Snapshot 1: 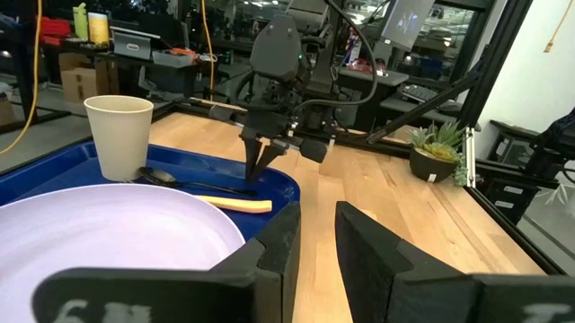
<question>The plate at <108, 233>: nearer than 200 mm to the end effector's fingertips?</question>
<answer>Nope.</answer>
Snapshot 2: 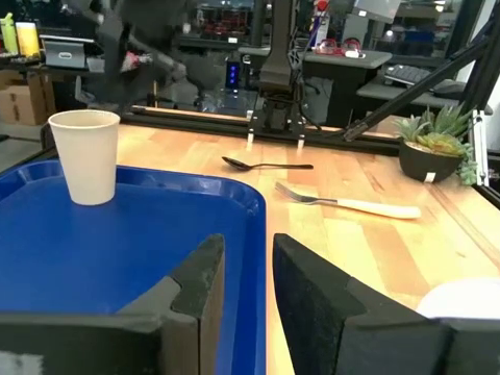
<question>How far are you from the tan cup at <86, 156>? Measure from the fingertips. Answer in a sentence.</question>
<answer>The separation between the fingertips and the tan cup at <86, 156> measures 354 mm.</answer>
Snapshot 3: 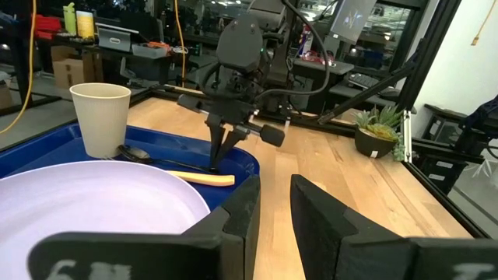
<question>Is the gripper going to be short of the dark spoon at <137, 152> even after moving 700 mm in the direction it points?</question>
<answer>Nope.</answer>
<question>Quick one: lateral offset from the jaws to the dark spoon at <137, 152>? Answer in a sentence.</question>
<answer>The TCP must translate sideways to align with the dark spoon at <137, 152>, by 207 mm left.</answer>
